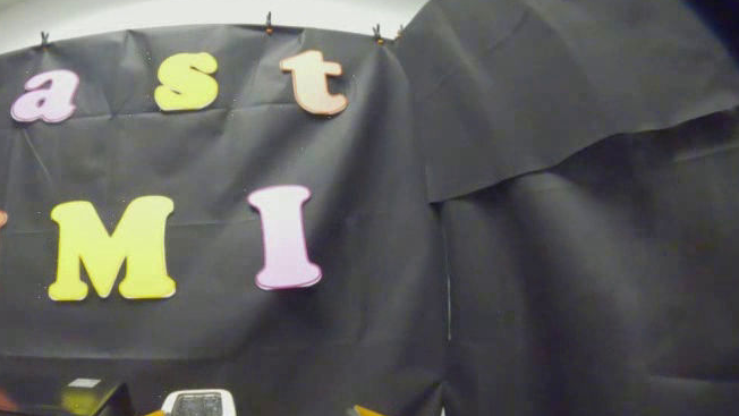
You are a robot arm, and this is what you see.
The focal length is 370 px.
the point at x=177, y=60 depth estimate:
94.0 centimetres
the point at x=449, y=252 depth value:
99.0 centimetres
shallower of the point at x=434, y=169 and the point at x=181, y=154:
the point at x=181, y=154
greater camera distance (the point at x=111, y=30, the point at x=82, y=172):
the point at x=111, y=30
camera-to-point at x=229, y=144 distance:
92.7 centimetres
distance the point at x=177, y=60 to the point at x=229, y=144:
38.7 centimetres
